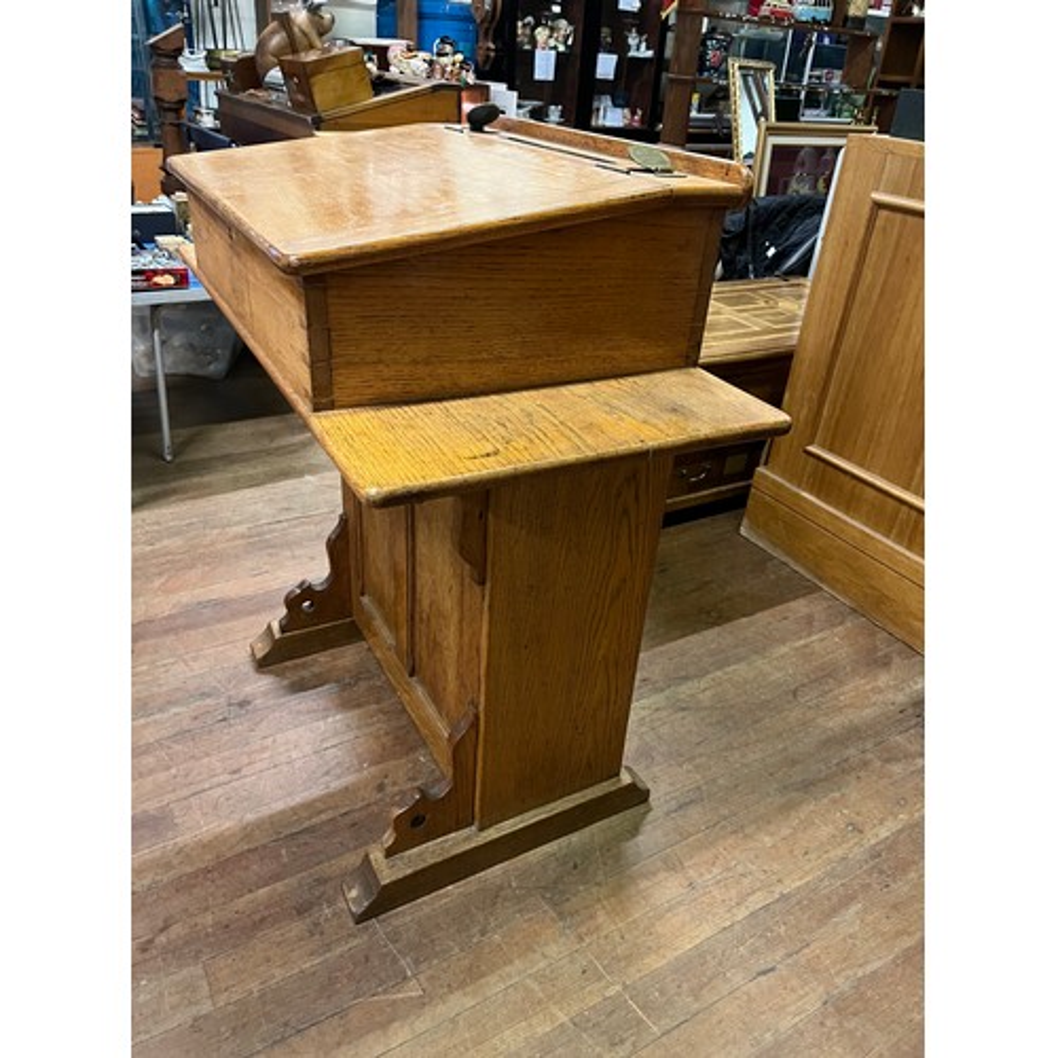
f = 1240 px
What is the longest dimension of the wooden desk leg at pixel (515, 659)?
About 0.67m.
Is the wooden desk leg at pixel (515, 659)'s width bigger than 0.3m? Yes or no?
Yes.
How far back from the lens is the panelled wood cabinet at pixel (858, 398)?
About 2.68m.
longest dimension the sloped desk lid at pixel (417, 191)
About 0.72m.
